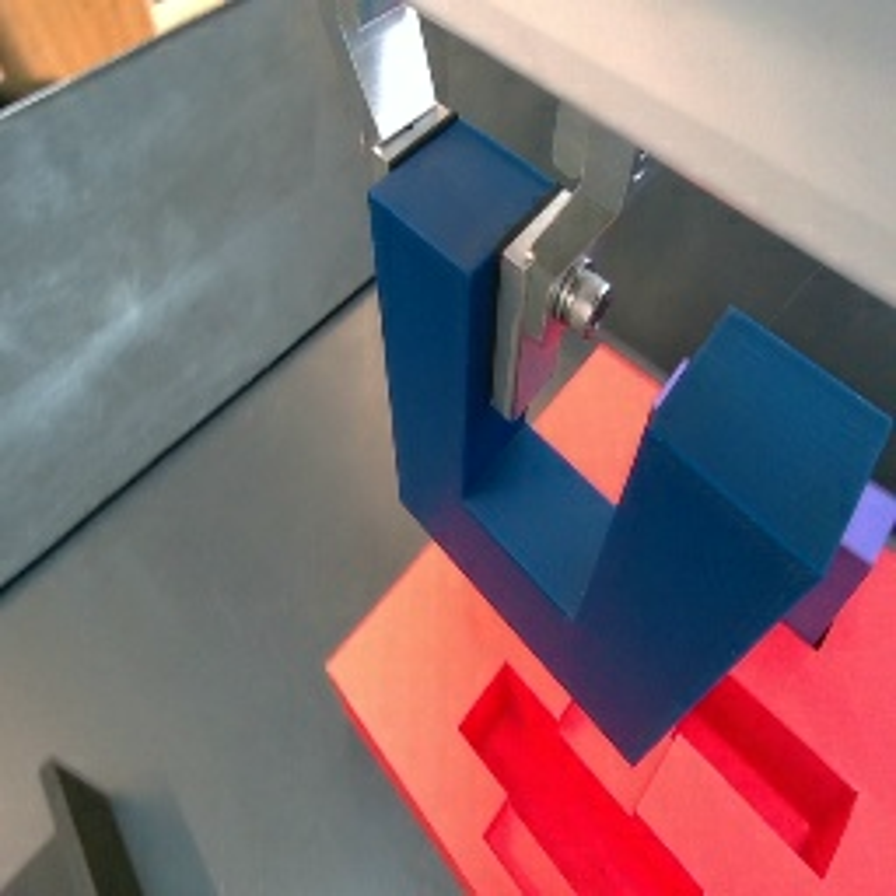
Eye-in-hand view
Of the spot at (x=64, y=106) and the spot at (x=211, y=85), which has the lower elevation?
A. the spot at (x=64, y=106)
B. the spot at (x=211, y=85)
B
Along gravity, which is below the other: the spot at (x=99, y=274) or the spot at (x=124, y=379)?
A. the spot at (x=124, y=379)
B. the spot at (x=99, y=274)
A
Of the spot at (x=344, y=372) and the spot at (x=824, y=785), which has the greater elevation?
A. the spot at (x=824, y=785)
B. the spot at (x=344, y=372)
A
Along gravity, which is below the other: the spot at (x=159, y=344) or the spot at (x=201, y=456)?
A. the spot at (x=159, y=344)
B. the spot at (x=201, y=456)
B
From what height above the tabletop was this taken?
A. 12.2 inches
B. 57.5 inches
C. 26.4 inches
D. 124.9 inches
A
